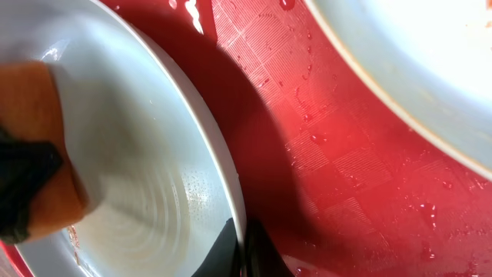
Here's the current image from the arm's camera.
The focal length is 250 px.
From where the fingers are now, what move reaches the plate seen at (147, 149)? Give all three directions.
a. 4.3 cm to the left, 1.9 cm up, 2.8 cm forward
b. 4.3 cm to the right, 1.9 cm up, 2.8 cm forward
Answer:
a.
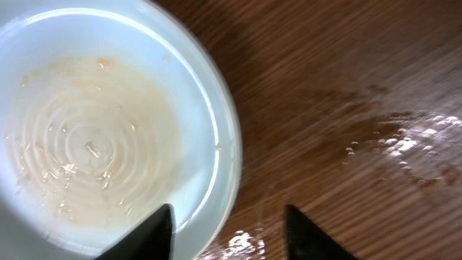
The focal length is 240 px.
From where the fingers are now, what move reaches the plate seen at (120, 136)? Give all three directions.
a. 7.4 cm to the right, 0.0 cm up, 7.1 cm forward
b. 7.4 cm to the left, 0.0 cm up, 7.1 cm forward
Answer:
b.
